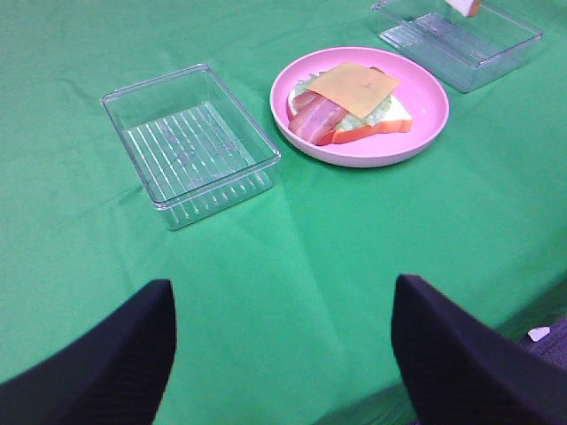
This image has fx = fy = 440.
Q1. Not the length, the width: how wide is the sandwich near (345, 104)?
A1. about 13.0 centimeters

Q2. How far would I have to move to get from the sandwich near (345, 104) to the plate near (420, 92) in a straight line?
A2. about 11.2 centimeters

